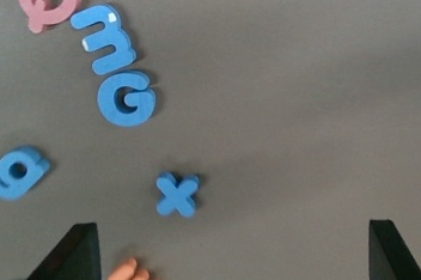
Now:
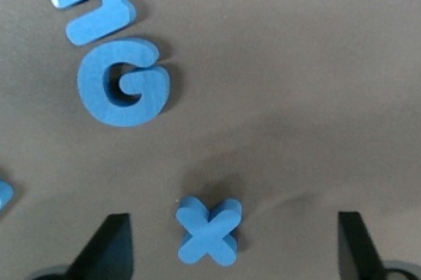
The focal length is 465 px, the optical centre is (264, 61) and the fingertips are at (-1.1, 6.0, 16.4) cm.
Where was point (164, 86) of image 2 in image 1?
[152, 102]
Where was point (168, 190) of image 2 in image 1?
[151, 167]
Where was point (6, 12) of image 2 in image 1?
[54, 51]
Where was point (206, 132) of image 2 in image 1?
[178, 130]
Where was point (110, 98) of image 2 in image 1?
[118, 108]
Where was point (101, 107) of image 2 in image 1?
[111, 113]
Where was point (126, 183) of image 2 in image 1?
[124, 162]
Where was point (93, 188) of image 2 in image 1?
[103, 164]
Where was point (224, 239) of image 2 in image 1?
[186, 200]
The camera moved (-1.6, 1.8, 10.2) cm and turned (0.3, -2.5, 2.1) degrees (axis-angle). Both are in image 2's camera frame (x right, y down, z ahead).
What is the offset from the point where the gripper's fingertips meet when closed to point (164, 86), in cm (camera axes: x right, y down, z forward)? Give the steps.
Same point in image 1: (152, 102)
Lens distortion: small
With the camera's turn undone = (152, 102) rotated by (-0.3, 2.5, -2.1) degrees = (175, 108)
Parallax in y = 108 - 86 = 22 px
Pixels from centre = 108 - 61 = 47 px
Depth = (focal length * move down - pixels from centre * move ahead) / parallax = (465 * 1.8 - 47 * 10.2) / 22 = (837 - 479.4) / 22 = 357.6 / 22 = 16.3 cm
Right of the camera = (x - centre x) * depth / focal length = (164 - 264) * 16.3 / 465 = -3.5 cm
Down from the camera = (y - centre y) * depth / focal length = (86 - 61) * 16.3 / 465 = 0.9 cm
From the fingertips = (right, down, depth) - fingertips = (-3.5, 0.9, 16.3) - (-1.1, 6.0, 16.4) = (-2.4, -5.1, -0.1) cm
Is that point where the fingertips would close? no
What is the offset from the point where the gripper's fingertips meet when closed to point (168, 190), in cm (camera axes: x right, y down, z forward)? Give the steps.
Same point in image 1: (151, 167)
Lens distortion: small, but the shift is too small to rely on once the turn is undone
Depth ~ 17.9 cm
Right of the camera = (x - centre x) * depth / focal length = (168 - 264) * 17.9 / 465 = -3.7 cm
Down from the camera = (y - centre y) * depth / focal length = (190 - 61) * 17.9 / 465 = 5.0 cm
From the fingertips = (right, down, depth) - fingertips = (-3.7, 5.0, 17.9) - (-1.1, 6.0, 16.4) = (-2.6, -1.0, 1.5) cm
Is that point where the fingertips would close? no
